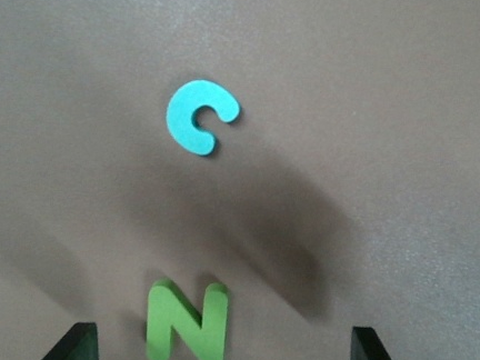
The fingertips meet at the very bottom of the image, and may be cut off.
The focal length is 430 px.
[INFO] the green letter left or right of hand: left
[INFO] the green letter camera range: 0.160 m
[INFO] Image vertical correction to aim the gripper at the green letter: up
